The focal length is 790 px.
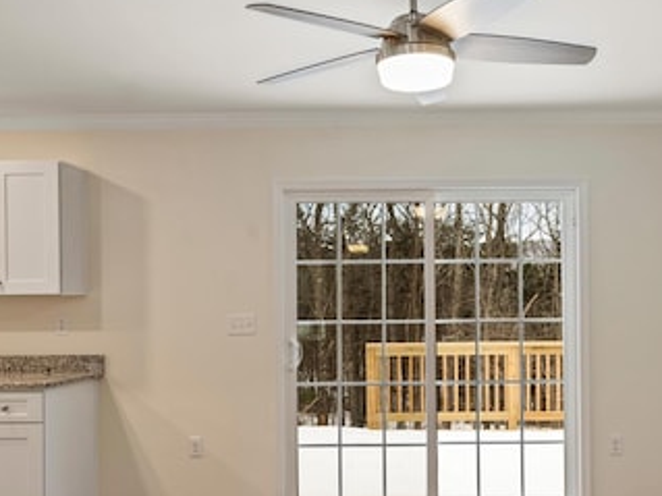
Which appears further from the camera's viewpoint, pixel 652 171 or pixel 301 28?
pixel 652 171

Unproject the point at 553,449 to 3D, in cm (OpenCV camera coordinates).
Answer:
(135, 123, 464)

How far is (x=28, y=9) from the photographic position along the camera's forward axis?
10.7 feet

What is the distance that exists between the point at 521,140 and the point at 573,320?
1.12 metres

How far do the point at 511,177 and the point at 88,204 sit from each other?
99.2 inches

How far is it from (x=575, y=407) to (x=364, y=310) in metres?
1.41

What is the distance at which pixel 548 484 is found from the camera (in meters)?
4.63

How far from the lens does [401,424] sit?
4.72 m

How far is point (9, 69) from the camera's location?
4052 millimetres

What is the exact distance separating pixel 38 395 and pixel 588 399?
3.01 meters

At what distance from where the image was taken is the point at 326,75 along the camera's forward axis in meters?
3.99

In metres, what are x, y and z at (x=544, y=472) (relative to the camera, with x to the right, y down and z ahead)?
(1.30, 1.37, 4.64)

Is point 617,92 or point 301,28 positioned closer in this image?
point 301,28

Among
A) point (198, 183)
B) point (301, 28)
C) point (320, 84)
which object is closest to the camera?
point (301, 28)

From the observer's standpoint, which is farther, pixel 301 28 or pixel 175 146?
pixel 175 146

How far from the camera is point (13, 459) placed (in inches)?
166

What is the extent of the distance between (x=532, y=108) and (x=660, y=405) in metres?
1.90

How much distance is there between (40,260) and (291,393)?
1.59m

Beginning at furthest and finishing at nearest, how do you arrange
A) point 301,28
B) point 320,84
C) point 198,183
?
point 198,183, point 320,84, point 301,28

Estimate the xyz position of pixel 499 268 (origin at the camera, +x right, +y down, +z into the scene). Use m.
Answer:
(1.03, 0.13, 4.75)

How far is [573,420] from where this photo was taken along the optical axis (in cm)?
457

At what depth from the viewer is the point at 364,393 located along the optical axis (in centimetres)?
477

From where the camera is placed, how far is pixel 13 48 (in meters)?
3.73
